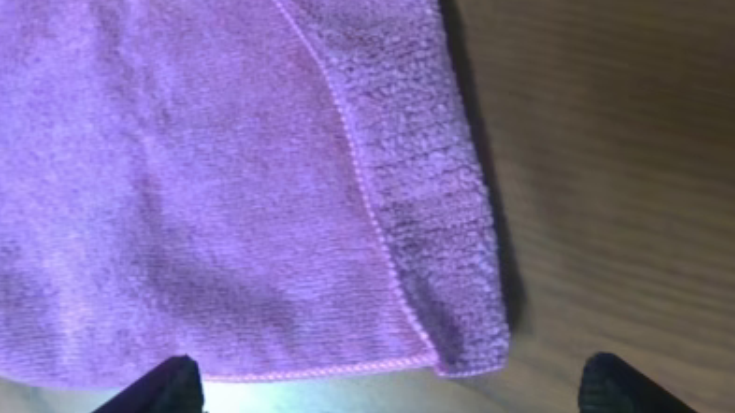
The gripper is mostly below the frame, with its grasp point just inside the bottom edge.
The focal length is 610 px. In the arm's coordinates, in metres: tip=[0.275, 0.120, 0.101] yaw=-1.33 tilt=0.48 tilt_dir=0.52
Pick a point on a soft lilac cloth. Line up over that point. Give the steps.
Soft lilac cloth: pixel (133, 159)
Where the gripper would land: (431, 296)
Error right in the image ≈ -0.109 m
Error up in the image ≈ 0.047 m
Image right, in the arm's axes = (cos(yaw), sin(yaw)) = (cos(-1.33), sin(-1.33)) = (0.238, -0.971)
Image up, in the arm's axes = (-sin(yaw), cos(yaw)) = (0.971, 0.238)
Move = error right × image right + error up × image up = -0.109 × (0.238, -0.971) + 0.047 × (0.971, 0.238) = (0.020, 0.117) m
Target = tip + move = (0.275, 0.120) + (0.020, 0.117) = (0.295, 0.237) m
Length of the move = √(0.020² + 0.117²) = 0.119 m
Already lined up (within 0.02 m)? 0.119 ≥ 0.02, so no
